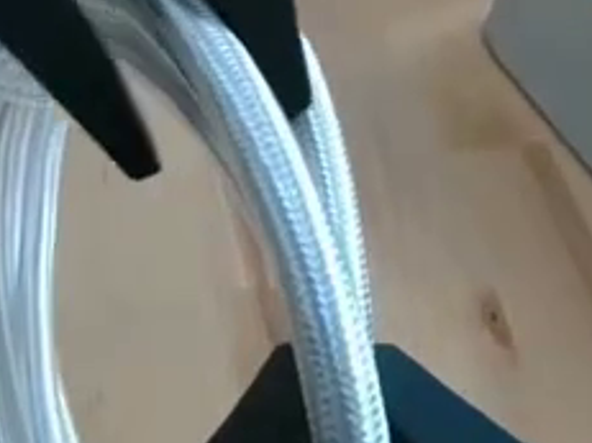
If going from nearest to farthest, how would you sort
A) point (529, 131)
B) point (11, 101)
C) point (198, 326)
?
point (11, 101), point (198, 326), point (529, 131)

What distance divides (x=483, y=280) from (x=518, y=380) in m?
0.035

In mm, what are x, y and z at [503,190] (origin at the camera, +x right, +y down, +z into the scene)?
(72, -11, 294)

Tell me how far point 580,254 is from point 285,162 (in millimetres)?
218

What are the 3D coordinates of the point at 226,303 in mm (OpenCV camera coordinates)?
(-21, 24, 247)

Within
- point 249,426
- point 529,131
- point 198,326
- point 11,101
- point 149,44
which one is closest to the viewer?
point 249,426

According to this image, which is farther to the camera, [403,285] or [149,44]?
[403,285]

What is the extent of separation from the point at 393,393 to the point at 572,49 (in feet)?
0.777

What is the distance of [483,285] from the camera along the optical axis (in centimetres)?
26.9

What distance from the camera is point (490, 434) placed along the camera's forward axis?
0.078 metres

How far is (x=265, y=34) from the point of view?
0.304ft

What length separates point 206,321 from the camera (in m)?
0.242

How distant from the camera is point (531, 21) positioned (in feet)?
1.017

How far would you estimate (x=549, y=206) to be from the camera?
0.294 metres

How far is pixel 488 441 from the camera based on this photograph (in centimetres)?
7.6

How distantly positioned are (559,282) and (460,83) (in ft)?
0.295

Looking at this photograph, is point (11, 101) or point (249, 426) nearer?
point (249, 426)

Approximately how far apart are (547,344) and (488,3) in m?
0.158

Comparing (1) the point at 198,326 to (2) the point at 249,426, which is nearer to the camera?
(2) the point at 249,426

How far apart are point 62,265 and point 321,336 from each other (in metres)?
0.174

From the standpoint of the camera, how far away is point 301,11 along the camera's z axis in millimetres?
327

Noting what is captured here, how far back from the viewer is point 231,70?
0.092m

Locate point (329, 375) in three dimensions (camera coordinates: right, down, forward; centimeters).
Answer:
(0.3, 1.5, 8.3)
